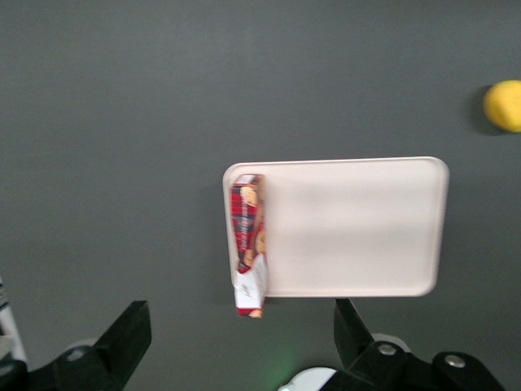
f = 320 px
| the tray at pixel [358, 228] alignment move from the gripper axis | right by 18 cm, down by 6 cm |
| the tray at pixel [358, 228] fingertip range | 43 cm |
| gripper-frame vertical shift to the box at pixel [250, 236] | down by 6 cm |
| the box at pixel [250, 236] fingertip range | 34 cm |
